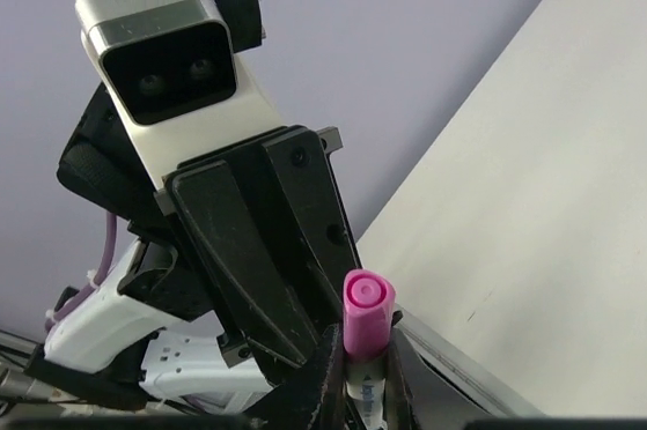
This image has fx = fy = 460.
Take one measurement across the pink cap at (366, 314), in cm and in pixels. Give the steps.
Real size ≈ 1.2 cm
Endpoints: (344, 314), (391, 314)
Size in pixels = 391 - 344 = 47 px
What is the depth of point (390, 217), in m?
0.735
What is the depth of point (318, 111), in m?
0.681
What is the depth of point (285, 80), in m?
0.636
